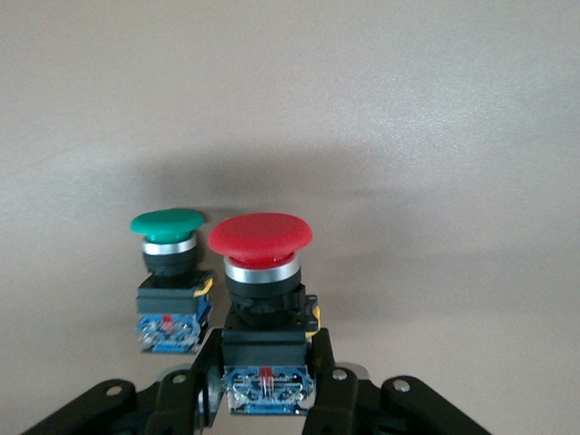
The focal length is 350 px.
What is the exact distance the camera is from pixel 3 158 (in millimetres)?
217

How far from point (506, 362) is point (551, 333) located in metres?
0.030

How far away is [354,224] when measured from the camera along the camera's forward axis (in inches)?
7.92

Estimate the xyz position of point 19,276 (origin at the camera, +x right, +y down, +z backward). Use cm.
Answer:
(-18.3, 3.9, -23.3)

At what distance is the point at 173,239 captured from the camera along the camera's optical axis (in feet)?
0.622

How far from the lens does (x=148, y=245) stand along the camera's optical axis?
188mm

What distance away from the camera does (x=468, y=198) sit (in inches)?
7.53

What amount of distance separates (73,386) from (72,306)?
0.061 metres

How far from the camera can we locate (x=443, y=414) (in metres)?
0.094

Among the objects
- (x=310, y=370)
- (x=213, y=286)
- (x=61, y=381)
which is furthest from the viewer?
(x=61, y=381)

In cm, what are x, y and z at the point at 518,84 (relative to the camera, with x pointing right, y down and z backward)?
(11.6, -6.9, -17.7)

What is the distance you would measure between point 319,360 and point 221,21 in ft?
0.575

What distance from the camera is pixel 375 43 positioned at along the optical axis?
0.181 metres

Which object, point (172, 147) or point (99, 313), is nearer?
point (172, 147)

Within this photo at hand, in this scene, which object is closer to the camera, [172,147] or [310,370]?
[310,370]

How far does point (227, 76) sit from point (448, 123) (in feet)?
0.400

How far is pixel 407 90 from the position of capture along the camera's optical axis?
184 millimetres
